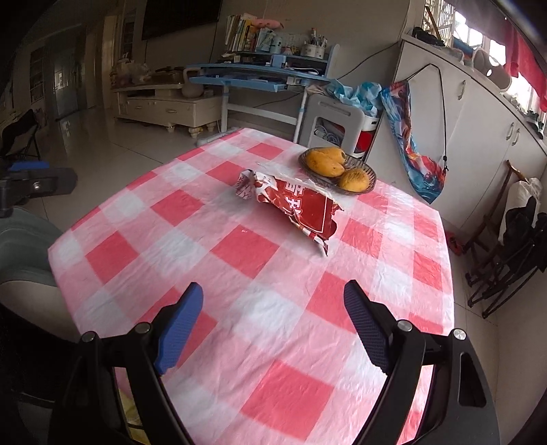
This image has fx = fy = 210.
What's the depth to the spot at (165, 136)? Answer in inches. 55.8
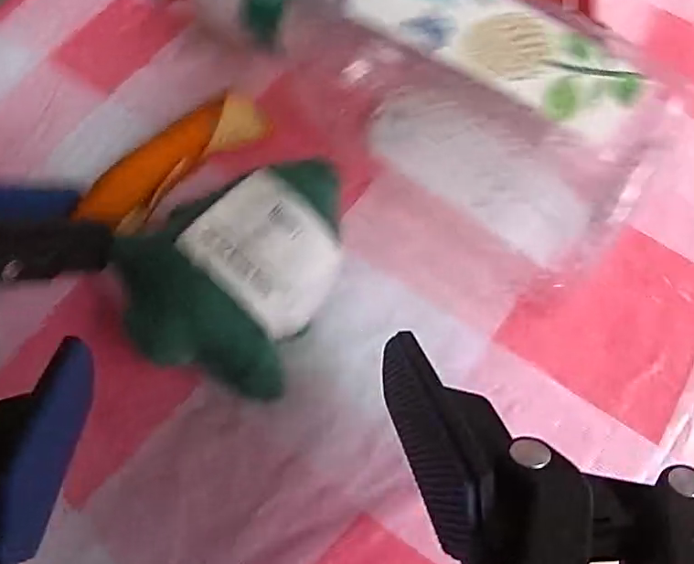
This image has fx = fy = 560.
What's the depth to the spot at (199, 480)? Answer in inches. 5.6
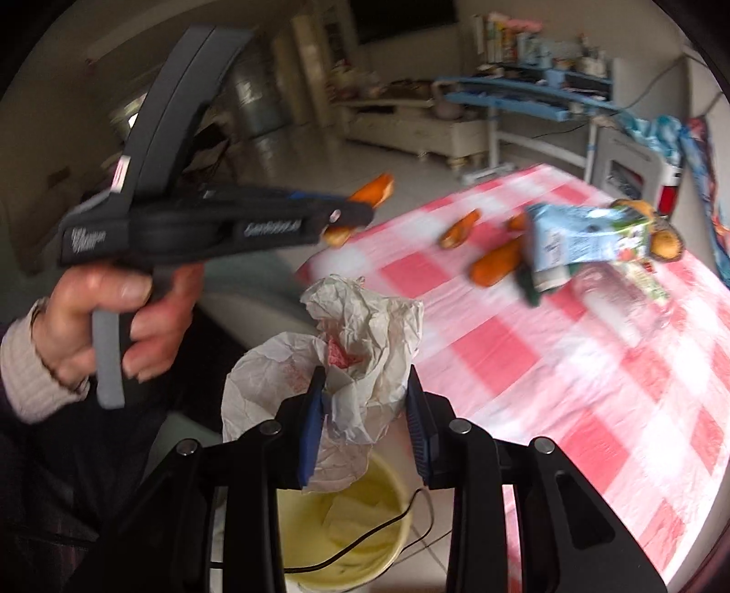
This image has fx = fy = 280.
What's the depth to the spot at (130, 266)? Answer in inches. 3.1
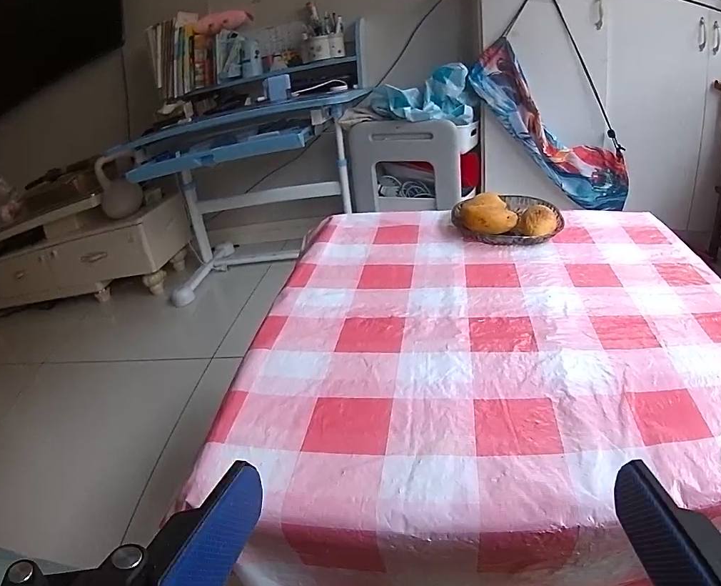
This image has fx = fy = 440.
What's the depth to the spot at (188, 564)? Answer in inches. 2.8
